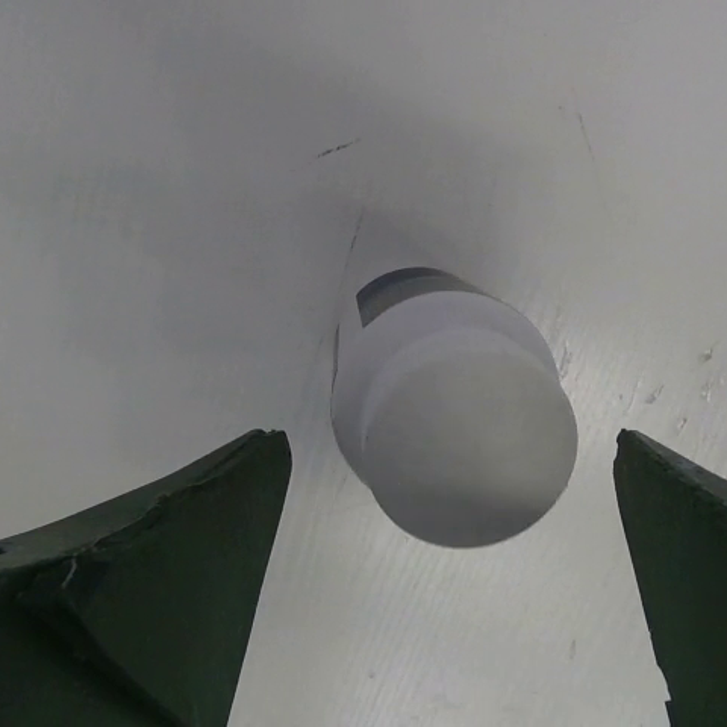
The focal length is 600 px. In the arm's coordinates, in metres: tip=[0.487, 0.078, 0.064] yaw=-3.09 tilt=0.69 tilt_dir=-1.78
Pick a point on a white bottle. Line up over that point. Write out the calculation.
White bottle: at (455, 424)
Spot straight below the gripper: (447, 441)
Offset right in the image ≈ -0.007 m
Offset up in the image ≈ 0.018 m
Image right, in the arm's axes = (cos(yaw), sin(yaw)) = (cos(-3.09), sin(-3.09)) = (-0.999, -0.052)
Image up, in the arm's axes = (-sin(yaw), cos(yaw)) = (0.052, -0.999)
Move = offset right · image right + offset up · image up = -0.007 · (-0.999, -0.052) + 0.018 · (0.052, -0.999) = (0.008, -0.018) m
Goal = tip + move = (0.487, 0.078) + (0.008, -0.018) = (0.495, 0.060) m
Distance to move = √(0.008² + (-0.018)²) = 0.01970 m
Lined up to begin with (within 0.02 m)? 0.01970 < 0.02, so yes
